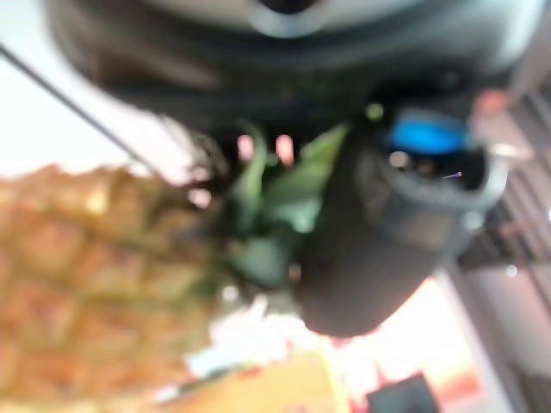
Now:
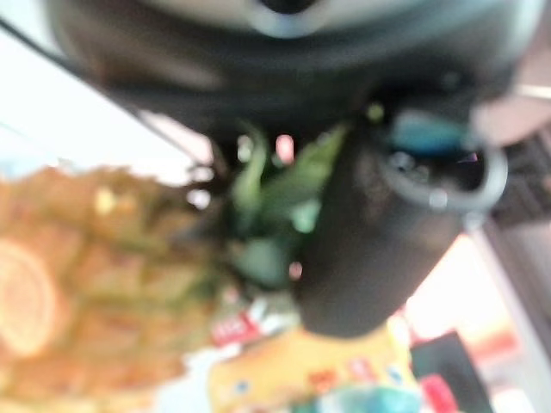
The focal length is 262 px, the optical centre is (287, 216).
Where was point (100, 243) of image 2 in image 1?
moved
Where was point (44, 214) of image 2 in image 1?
moved
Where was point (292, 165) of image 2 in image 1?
moved
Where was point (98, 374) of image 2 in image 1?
moved
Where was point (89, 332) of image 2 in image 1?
moved
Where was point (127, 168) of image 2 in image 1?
on the gripper
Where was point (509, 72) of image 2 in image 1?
on the gripper
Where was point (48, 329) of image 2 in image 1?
moved
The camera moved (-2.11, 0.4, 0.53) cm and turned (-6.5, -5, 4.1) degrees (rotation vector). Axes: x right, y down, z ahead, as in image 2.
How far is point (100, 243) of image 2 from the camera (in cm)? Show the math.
In image 1: it moved, so can't triangulate
Depth by eye ≈ 7.8 cm
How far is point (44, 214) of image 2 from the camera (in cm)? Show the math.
In image 1: it moved, so can't triangulate
Depth by eye ≈ 7.3 cm
